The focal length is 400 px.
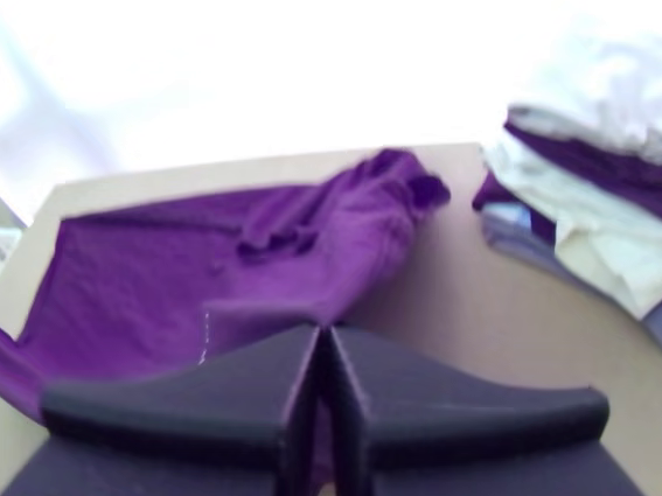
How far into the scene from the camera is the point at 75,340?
43.9 cm

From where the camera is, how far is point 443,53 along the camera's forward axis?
435 mm

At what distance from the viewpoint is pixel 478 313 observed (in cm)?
33.2

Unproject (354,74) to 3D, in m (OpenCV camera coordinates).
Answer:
(0.031, -0.226, 0.487)

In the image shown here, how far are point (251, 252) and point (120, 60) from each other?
0.401 meters

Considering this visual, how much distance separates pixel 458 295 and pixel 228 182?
1.162ft

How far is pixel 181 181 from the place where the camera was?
0.590 meters

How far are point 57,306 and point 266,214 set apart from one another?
0.357 m

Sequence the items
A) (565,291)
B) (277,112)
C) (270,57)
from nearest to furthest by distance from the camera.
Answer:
(565,291), (270,57), (277,112)

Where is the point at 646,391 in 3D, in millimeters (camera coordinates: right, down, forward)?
(256, 121, 236)

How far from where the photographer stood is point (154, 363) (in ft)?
1.255

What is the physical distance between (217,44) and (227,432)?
1.829 feet

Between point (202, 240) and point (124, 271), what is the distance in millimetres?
127

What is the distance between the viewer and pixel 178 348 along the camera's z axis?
1.273 ft

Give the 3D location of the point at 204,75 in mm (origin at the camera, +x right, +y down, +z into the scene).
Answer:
(-186, -253, 532)

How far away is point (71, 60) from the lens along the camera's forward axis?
1.747ft

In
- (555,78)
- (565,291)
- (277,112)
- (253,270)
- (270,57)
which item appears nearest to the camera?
(555,78)

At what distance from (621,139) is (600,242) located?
0.318ft

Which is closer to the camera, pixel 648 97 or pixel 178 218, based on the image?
pixel 648 97

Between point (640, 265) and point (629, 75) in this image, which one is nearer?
point (629, 75)

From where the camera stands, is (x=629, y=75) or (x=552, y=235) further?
(x=552, y=235)

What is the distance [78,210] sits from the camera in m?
0.650

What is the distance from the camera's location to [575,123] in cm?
22.6
